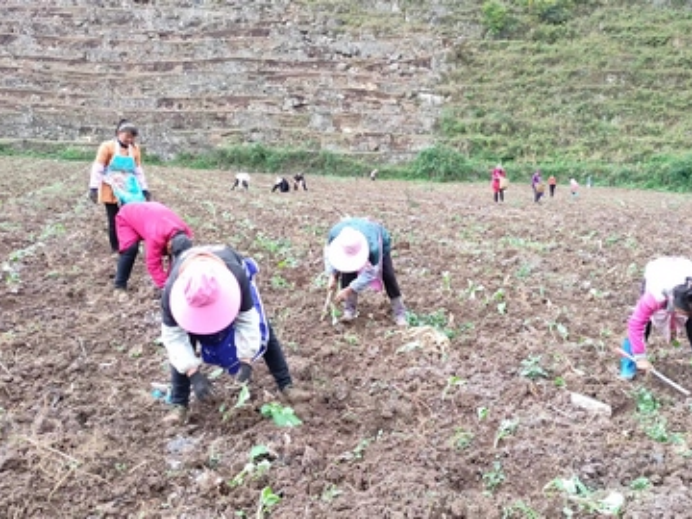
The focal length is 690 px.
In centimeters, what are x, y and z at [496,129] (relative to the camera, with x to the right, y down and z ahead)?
(736, -633, 3315)

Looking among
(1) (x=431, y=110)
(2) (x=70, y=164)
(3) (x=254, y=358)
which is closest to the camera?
(3) (x=254, y=358)

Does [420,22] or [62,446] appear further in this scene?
[420,22]

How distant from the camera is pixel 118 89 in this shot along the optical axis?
122 feet

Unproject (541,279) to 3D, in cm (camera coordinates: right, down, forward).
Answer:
(221, 23, 763)

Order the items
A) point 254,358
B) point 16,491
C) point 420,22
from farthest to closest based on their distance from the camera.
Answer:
1. point 420,22
2. point 254,358
3. point 16,491

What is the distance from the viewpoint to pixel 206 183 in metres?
21.2

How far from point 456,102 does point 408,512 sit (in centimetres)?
3348

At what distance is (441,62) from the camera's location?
122 feet

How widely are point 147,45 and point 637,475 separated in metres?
40.1

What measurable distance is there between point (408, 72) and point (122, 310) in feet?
106

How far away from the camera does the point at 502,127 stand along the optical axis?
33.1 meters

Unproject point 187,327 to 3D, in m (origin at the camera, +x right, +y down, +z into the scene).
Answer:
(-0.82, 0.36, 3.79)

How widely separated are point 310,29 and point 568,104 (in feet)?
49.0

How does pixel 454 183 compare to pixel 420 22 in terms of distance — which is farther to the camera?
pixel 420 22

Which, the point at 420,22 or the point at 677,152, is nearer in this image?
the point at 677,152

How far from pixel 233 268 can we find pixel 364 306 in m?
2.60

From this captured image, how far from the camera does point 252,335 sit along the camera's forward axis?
4.07m

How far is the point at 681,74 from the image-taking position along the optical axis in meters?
34.0

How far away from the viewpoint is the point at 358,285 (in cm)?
555

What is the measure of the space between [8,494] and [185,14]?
41.4 metres

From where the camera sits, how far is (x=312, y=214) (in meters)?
13.0

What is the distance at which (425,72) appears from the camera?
36411 mm
